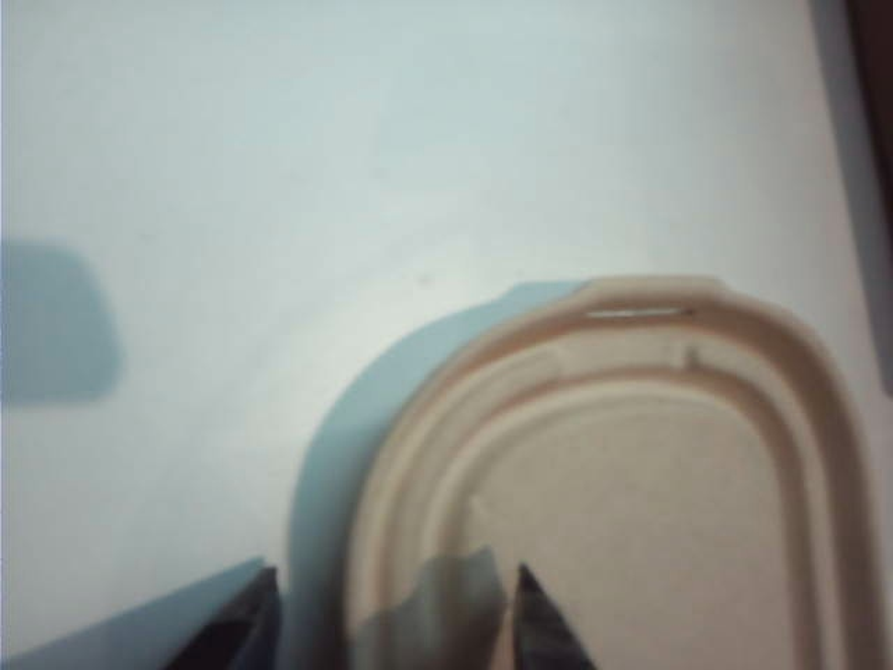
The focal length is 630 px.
The distance between the lens and the beige oblong lid near (643, 440) is 13 cm.
In the left-right direction, the beige oblong lid near (643, 440) is displaced from the claw by 5 cm right.
